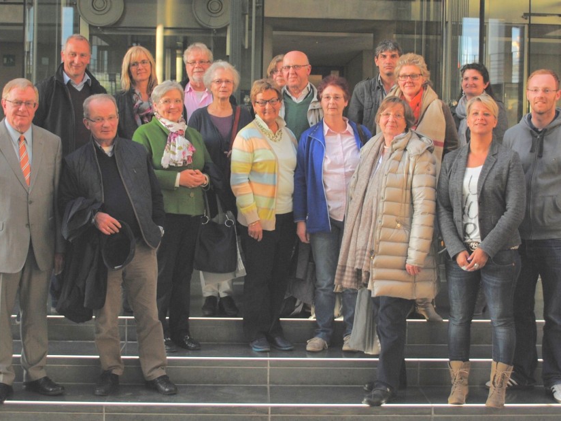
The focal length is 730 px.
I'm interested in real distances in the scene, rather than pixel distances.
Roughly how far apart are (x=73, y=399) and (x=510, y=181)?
276cm

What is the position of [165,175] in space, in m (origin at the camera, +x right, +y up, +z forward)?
(-0.71, 0.22, 4.50)

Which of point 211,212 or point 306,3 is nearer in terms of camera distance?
point 211,212

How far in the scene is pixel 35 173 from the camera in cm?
412

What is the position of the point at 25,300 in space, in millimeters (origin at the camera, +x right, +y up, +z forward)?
(-1458, -513, 4191)

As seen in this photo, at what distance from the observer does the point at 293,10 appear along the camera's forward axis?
11.0 m

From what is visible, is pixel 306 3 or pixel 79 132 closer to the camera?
pixel 79 132

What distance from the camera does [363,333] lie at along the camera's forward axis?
4.62 meters

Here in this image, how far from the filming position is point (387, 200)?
4.13m

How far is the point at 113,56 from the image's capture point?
7471 mm

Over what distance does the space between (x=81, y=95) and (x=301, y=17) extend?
676 cm

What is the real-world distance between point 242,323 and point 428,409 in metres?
1.40

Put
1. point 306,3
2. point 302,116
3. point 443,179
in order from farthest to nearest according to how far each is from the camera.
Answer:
1. point 306,3
2. point 302,116
3. point 443,179

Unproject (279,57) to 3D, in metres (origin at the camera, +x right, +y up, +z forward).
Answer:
(-0.01, 1.13, 5.41)

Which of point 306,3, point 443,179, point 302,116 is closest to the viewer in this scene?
point 443,179

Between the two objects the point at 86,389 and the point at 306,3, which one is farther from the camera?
the point at 306,3

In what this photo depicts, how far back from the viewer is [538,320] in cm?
520

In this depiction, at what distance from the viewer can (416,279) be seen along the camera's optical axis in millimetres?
4120

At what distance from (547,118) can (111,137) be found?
2539 millimetres

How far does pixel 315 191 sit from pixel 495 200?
1.17 m

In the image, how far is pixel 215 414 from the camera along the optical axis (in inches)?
164

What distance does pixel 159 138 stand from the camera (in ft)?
14.9

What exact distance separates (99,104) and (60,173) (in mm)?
482
